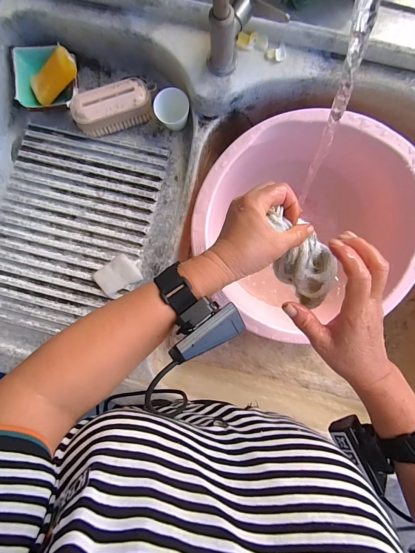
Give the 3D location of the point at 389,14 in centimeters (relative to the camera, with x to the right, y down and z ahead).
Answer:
(69.4, -99.6, 112.4)

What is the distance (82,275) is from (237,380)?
314 millimetres

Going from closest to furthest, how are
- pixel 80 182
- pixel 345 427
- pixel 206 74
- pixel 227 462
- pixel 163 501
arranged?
pixel 163 501, pixel 227 462, pixel 345 427, pixel 206 74, pixel 80 182

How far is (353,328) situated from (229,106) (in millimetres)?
353

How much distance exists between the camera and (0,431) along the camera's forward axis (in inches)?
7.55

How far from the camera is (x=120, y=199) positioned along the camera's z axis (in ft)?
1.56

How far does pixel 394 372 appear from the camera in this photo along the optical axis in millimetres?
295

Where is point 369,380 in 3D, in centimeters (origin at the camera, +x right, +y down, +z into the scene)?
(15.7, 10.0, 28.5)

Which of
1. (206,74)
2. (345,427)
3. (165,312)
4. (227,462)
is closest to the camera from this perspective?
(227,462)

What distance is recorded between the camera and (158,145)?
48.5cm

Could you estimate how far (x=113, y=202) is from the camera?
0.47 meters

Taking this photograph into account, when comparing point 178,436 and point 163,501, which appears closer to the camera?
point 163,501

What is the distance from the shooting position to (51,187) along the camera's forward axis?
481mm

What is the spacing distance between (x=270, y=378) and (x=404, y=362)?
0.24 m

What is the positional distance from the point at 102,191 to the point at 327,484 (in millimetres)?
466

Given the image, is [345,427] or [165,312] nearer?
[165,312]

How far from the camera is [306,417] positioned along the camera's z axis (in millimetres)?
447

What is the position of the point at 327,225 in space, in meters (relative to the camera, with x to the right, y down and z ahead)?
(0.219, -0.094, 0.541)

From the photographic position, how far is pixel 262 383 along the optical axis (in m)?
0.52

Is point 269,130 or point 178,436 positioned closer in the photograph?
point 178,436

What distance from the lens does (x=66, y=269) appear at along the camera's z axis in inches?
18.29

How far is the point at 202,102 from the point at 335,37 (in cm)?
18.8

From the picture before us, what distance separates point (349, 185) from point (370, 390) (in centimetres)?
35.2
